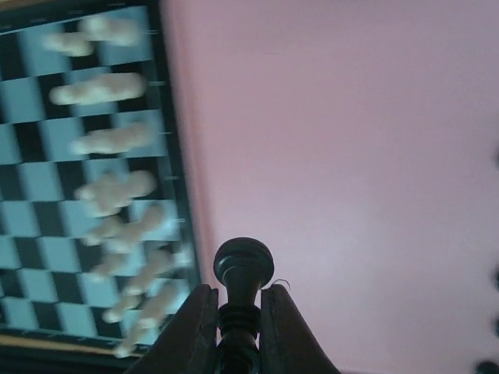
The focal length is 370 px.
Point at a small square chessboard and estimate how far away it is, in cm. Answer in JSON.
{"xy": [5, 137], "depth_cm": 28.4}
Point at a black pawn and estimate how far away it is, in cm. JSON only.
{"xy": [488, 372], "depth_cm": 23.9}
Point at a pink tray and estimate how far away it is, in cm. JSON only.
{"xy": [356, 85], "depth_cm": 21.8}
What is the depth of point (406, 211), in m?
0.230
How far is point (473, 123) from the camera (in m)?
0.206
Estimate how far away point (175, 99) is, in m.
0.243
